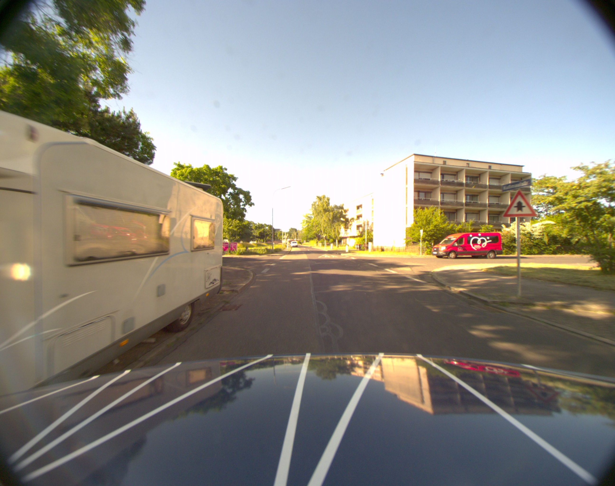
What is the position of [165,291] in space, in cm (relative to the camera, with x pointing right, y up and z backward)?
(-214, -68, -322)

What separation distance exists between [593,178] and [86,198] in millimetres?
14607

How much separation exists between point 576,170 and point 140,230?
14.5 m

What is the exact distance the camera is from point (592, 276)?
868cm

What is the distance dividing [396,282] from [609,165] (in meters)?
8.90

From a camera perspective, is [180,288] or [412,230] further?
[412,230]

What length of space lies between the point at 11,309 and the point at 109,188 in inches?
50.1

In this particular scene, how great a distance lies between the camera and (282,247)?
4292cm

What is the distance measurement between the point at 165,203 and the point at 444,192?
36.0 metres

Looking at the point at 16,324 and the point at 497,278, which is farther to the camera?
the point at 497,278

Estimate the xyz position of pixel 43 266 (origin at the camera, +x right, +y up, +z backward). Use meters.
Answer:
(-2.09, -0.17, -1.70)

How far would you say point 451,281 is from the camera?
9.15m

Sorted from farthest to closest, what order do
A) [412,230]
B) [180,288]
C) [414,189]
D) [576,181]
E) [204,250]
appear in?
[414,189] → [412,230] → [576,181] → [204,250] → [180,288]

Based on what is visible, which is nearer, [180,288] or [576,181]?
[180,288]

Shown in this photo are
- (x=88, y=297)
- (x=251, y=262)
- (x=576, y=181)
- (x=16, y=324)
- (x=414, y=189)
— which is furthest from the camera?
(x=414, y=189)

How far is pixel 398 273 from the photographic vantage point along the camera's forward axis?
11827 mm

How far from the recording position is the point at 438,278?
9859 millimetres

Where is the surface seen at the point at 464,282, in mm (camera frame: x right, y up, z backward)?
(6365, -1516, -8810)

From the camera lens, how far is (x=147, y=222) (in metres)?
2.80

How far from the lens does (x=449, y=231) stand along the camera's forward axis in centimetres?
2329

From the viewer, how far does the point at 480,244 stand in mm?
19821

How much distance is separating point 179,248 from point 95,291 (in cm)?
141

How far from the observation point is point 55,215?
1745mm
